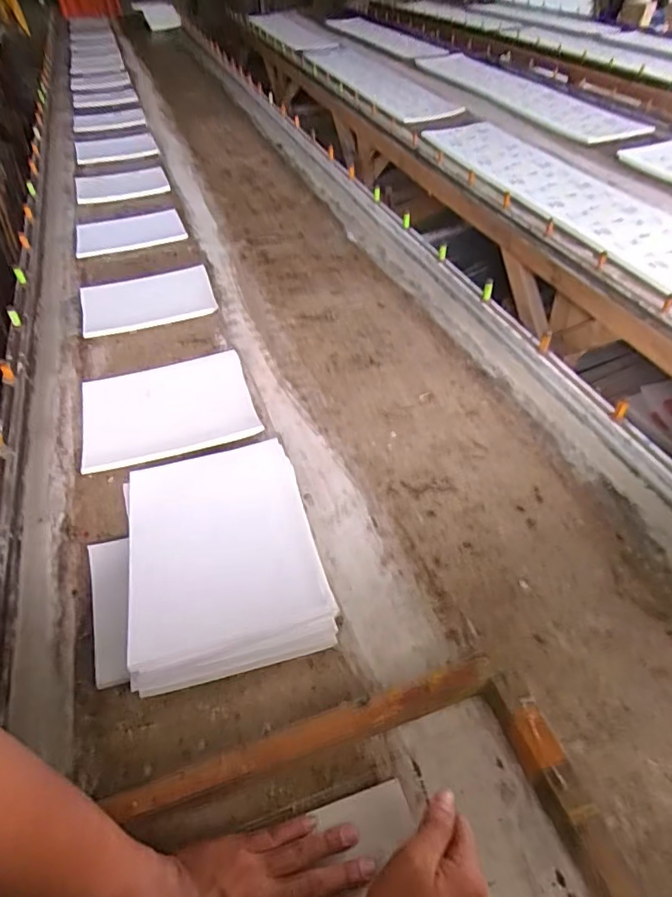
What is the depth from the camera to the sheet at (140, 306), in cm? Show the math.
Edge pixels: (81, 314), (212, 288)
Actual size across the view ≈ 28.5 cm
Size in pixels = √((212 − 81)² + (314 − 288)²) = 134 px
Focal length ≈ 540 px
Depth = focal length × actual size / size in pixels = 540 × 28.5 / 134 = 114.9 cm
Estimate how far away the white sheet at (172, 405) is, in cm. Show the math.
Edge pixels: (82, 433), (251, 395)
Actual size across the view ≈ 28.8 cm
Size in pixels = √((251 − 82)² + (433 − 395)²) = 173 px
Depth = focal length × actual size / size in pixels = 540 × 28.8 / 173 = 89.9 cm
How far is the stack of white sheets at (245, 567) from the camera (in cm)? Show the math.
Edge pixels: (188, 458), (241, 673)
Actual size across the view ≈ 27.8 cm
Size in pixels = √((241 − 188)² + (673 − 458)²) = 221 px
Depth = focal length × actual size / size in pixels = 540 × 27.8 / 221 = 67.9 cm
